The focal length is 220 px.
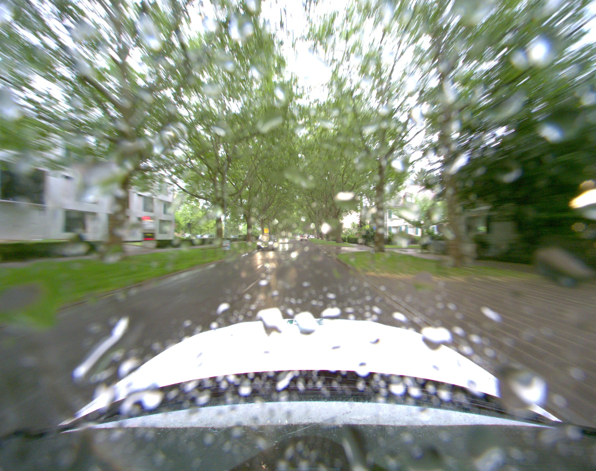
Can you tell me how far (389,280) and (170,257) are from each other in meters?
12.1

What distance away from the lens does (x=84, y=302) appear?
5.61 meters

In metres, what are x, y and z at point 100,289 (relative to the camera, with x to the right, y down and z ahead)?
(-5.62, 1.52, 6.22)

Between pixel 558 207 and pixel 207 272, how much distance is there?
14.5 m

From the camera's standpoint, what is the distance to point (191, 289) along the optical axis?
6272mm

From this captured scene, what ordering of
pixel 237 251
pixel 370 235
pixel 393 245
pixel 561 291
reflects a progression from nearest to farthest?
pixel 561 291 → pixel 237 251 → pixel 393 245 → pixel 370 235

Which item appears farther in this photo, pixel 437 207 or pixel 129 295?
pixel 437 207

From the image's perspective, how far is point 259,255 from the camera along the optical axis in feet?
57.1

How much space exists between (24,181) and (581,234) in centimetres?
4627

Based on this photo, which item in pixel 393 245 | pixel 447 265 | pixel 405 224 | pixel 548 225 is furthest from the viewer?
pixel 405 224

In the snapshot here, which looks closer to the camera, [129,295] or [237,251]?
[129,295]

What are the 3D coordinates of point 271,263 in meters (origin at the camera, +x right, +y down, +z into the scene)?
(-1.66, 1.56, 12.02)

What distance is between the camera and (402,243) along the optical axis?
3744cm

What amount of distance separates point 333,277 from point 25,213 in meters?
28.4

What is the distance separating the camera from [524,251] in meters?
11.3

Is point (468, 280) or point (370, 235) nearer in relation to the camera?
point (468, 280)

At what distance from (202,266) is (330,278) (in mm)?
7032

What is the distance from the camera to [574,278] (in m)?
7.08

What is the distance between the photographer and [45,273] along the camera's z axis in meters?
7.15

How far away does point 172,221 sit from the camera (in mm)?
41946

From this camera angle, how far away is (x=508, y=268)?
374 inches

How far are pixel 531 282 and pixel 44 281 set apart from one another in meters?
14.2

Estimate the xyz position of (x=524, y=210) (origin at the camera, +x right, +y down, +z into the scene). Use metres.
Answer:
(11.10, -1.18, 11.13)
